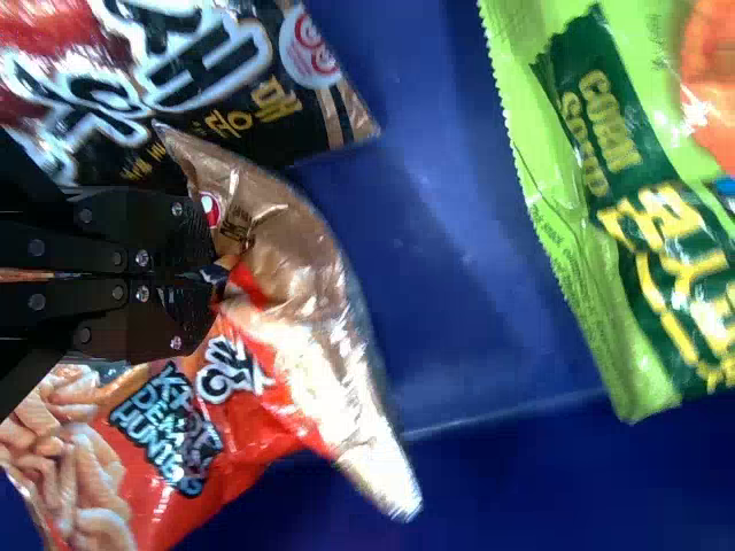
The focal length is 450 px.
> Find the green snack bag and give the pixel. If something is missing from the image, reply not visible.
x=573, y=206
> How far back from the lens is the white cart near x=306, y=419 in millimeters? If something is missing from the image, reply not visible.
not visible
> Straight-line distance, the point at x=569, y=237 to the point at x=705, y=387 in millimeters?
57 millimetres
